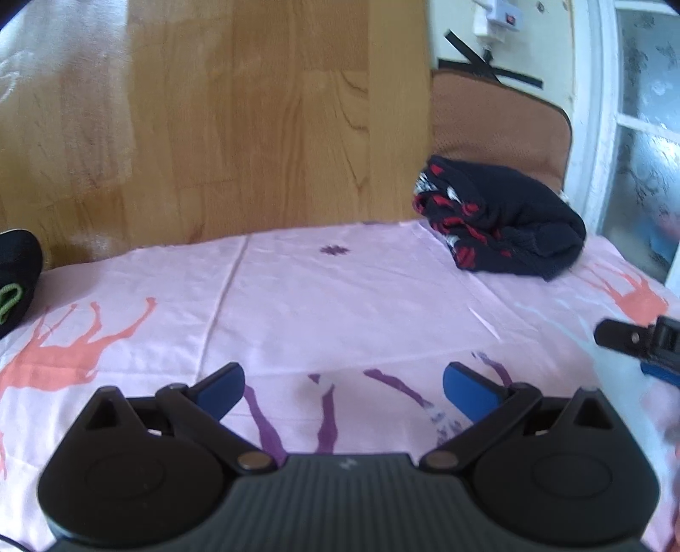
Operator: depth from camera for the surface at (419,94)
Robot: Around 386 mm
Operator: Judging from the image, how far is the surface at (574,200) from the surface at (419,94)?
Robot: Around 390 mm
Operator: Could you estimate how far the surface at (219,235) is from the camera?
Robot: Around 405 mm
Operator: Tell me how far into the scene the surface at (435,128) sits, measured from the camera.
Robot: Around 419 mm
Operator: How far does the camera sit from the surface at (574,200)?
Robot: Around 495 mm
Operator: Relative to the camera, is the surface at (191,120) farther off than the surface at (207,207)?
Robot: No
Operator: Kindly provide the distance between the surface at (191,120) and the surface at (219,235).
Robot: Around 166 mm
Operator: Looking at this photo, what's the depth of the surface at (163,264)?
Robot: Around 325 mm
